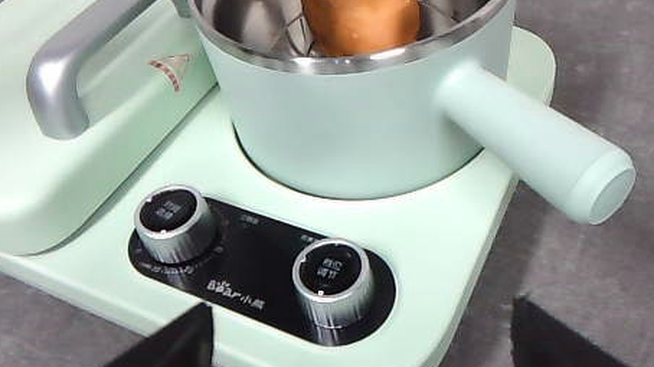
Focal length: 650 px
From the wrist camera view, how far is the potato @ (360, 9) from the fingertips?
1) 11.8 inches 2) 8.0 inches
2)
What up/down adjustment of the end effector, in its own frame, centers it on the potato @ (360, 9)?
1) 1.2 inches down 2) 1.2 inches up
2)
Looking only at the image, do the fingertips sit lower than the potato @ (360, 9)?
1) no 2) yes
2)
